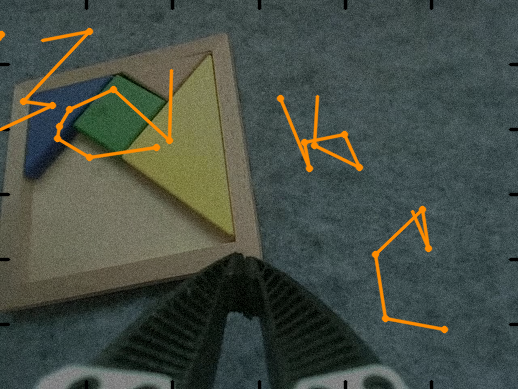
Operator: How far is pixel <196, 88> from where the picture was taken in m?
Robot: I'd estimate 0.178 meters.
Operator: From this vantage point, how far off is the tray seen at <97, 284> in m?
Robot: It's 0.154 meters away.
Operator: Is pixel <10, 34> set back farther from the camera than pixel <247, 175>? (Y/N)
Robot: Y
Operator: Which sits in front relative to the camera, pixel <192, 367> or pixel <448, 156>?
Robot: That's pixel <192, 367>.
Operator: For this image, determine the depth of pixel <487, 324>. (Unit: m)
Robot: Somewhere near 0.135 meters.
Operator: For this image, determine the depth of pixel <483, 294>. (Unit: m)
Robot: The depth is 0.138 meters.
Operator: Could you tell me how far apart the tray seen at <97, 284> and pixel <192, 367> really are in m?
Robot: About 0.095 meters, straight-line.
